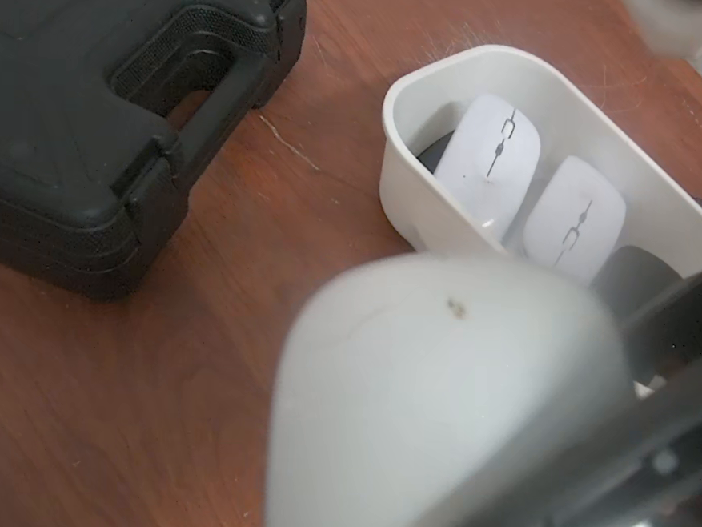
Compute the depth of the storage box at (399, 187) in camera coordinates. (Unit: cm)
32.8 centimetres.
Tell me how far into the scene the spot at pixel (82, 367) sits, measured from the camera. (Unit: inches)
10.9 inches.
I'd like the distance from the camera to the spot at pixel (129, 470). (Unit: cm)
25.4 centimetres.
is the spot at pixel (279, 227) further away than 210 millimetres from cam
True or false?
True.
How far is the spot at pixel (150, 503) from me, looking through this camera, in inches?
9.7 inches.
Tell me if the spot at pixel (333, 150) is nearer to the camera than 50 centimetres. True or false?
True.
